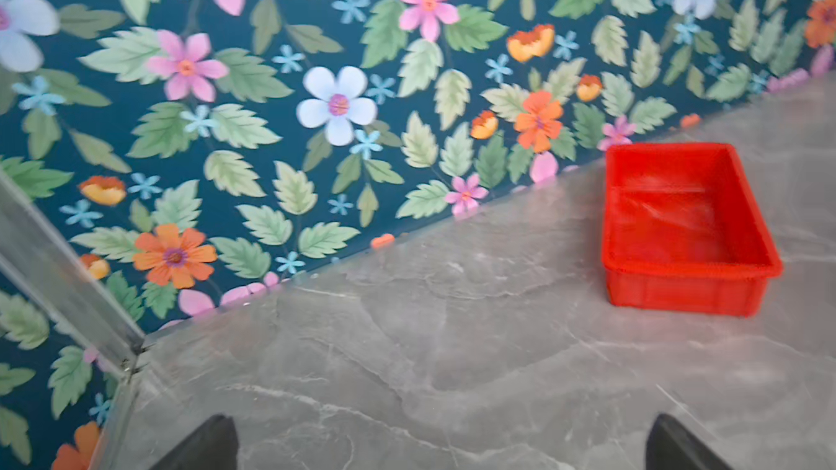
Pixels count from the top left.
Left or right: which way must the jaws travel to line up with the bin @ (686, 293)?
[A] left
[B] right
B
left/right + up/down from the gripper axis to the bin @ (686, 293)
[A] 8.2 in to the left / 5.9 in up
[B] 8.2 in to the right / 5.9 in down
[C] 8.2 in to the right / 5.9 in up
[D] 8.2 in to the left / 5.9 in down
B
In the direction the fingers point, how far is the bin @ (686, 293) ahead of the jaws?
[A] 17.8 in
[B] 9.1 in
B
